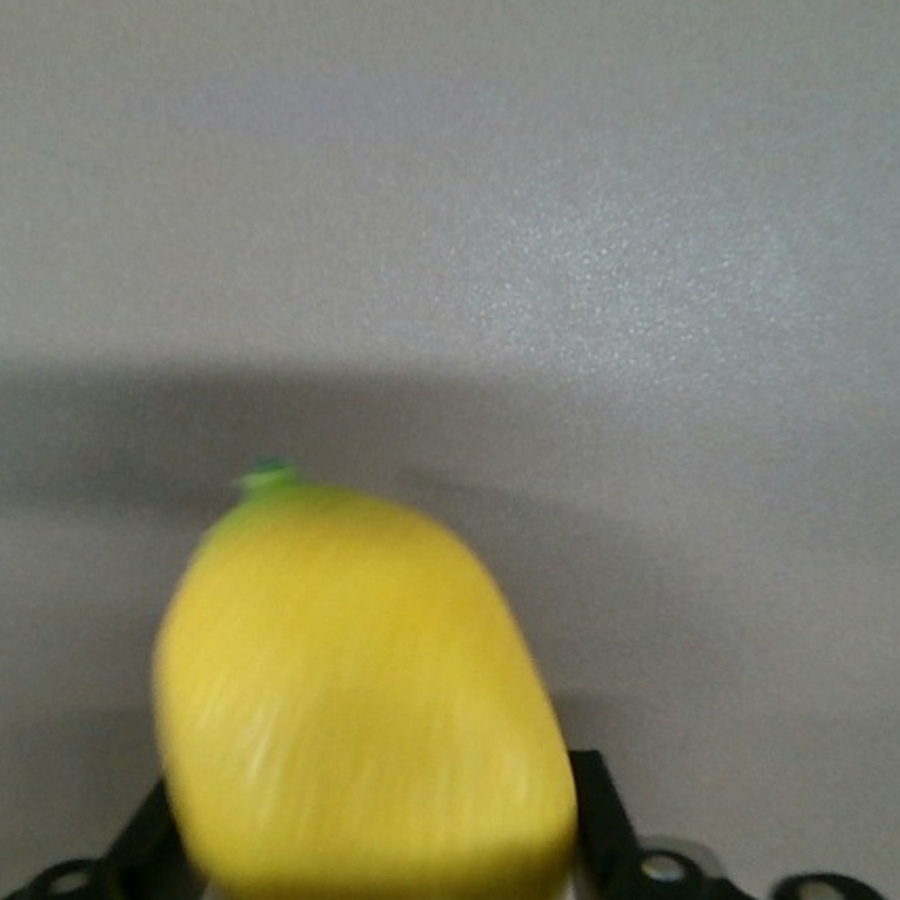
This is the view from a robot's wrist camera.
how much distance between gripper fingers and the lemon at x=366, y=703
Give it in m. Tell me briefly. -> approx 0.060 metres
